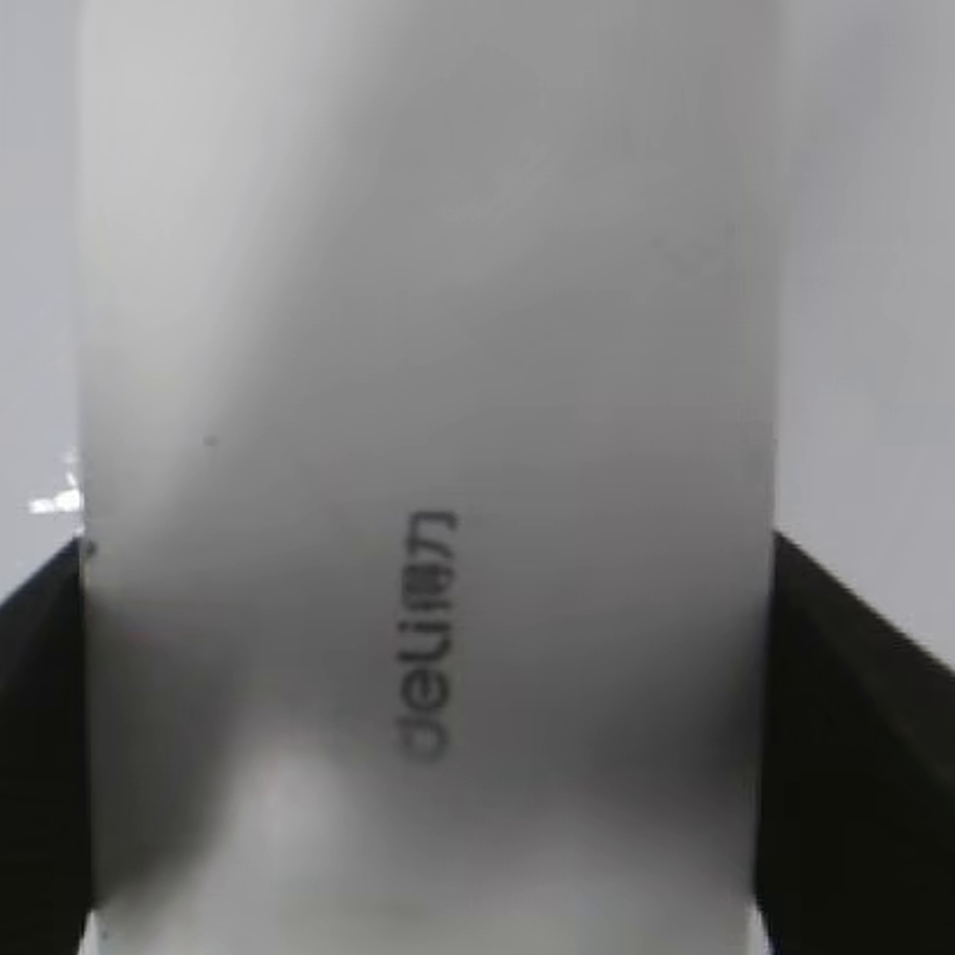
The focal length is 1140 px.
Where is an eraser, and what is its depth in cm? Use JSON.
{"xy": [428, 430], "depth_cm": 9.8}
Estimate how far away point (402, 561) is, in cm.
10.0
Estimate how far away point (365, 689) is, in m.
0.10
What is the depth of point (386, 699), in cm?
10.0
